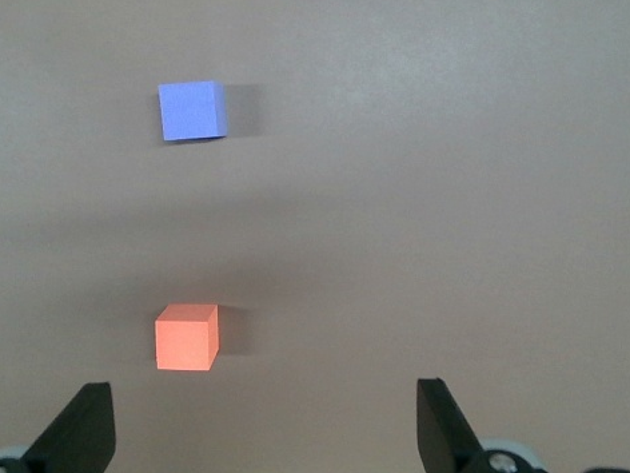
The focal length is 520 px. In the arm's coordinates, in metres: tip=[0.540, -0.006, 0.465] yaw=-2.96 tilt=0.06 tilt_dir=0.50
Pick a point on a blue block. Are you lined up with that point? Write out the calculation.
Blue block: at (191, 106)
Spot straight below the gripper: (310, 198)
Error right in the image ≈ -0.124 m
Error up in the image ≈ 0.108 m
Image right, in the arm's axes = (cos(yaw), sin(yaw)) = (cos(-2.96), sin(-2.96)) = (-0.984, -0.181)
Image up, in the arm's axes = (-sin(yaw), cos(yaw)) = (0.181, -0.984)
Move = error right × image right + error up × image up = -0.124 × (-0.984, -0.181) + 0.108 × (0.181, -0.984) = (0.142, -0.084) m
New position = tip + move = (0.540, -0.006) + (0.142, -0.084) = (0.682, -0.090) m
Distance to move = √(0.142² + (-0.084)²) = 0.165 m
Lined up (within 0.02 m)? 0.165 ≥ 0.02, so no
